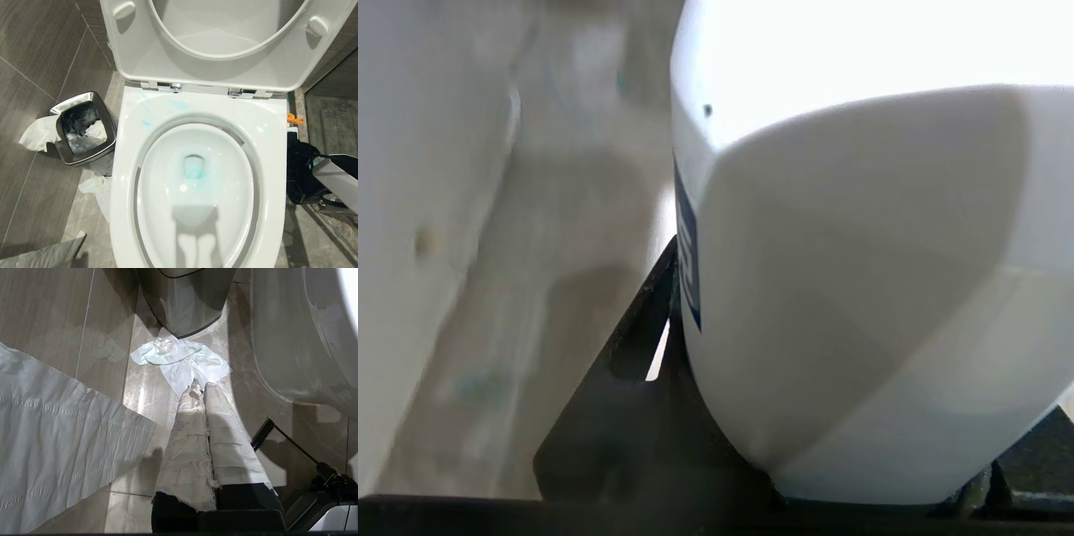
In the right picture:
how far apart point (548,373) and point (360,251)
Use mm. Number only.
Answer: 102
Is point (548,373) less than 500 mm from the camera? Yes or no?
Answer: Yes
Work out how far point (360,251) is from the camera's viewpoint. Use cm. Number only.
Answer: 21.8
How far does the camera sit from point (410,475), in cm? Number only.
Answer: 23.9
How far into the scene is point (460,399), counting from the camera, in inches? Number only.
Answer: 10.1
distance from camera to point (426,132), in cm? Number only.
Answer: 25.0
